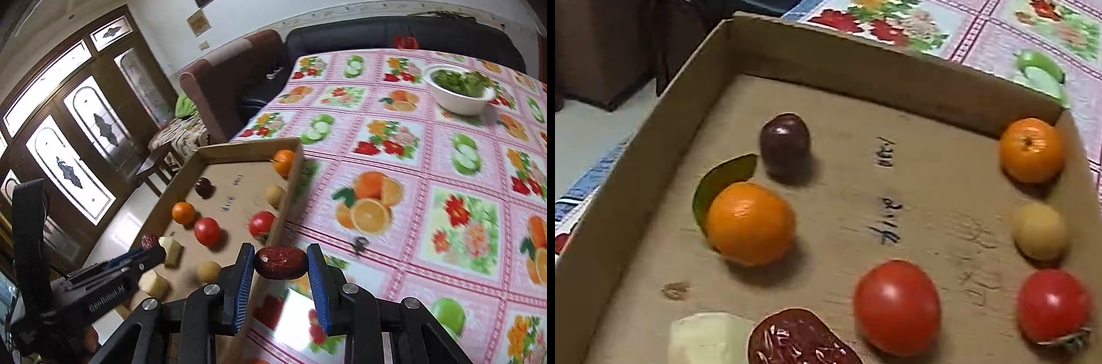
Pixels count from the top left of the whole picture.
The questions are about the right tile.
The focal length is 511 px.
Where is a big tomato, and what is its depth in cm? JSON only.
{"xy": [896, 307], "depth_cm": 17.3}
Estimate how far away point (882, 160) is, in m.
0.257
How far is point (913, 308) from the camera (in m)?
0.174
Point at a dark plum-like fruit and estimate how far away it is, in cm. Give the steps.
Position in the image: (784, 141)
Opposite edges: (785, 112), (785, 184)
Size in pixels = 184 - 112 = 72 px
True size: about 3.4 cm
Depth = focal length * true size / size in pixels = 511 * 3.4 / 72 = 24.1 cm
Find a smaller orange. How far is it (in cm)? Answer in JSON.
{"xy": [1033, 150], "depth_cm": 24.4}
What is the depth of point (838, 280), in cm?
20.9
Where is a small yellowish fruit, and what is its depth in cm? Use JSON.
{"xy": [1039, 231], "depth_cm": 21.9}
